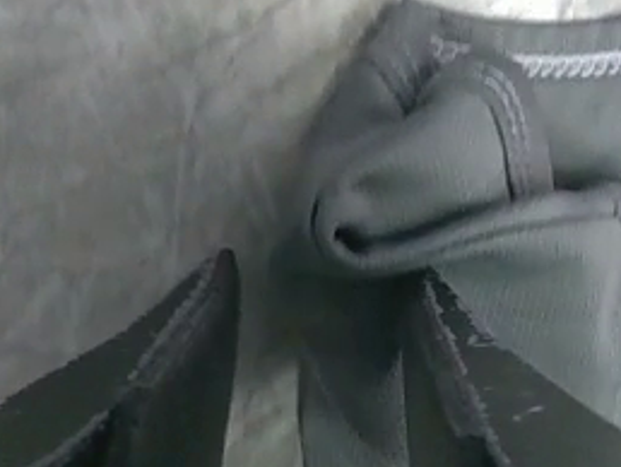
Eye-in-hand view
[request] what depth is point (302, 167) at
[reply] 15.8 centimeters
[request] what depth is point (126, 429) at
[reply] 8.5 centimeters
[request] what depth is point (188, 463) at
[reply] 10.3 centimeters
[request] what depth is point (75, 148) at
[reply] 13.9 centimeters
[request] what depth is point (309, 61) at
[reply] 15.4 centimeters
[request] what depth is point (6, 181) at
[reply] 13.5 centimeters
